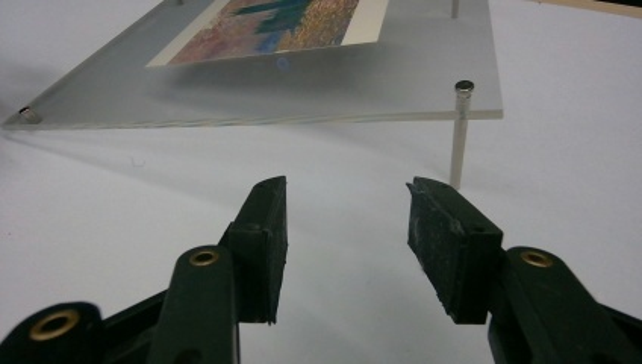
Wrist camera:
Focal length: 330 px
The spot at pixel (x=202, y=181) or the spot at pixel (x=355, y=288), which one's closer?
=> The spot at pixel (x=355, y=288).
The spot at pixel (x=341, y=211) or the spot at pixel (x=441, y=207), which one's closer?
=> The spot at pixel (x=441, y=207).
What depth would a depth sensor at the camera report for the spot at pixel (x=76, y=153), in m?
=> 0.231m.
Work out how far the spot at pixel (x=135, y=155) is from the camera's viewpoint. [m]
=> 0.226m.
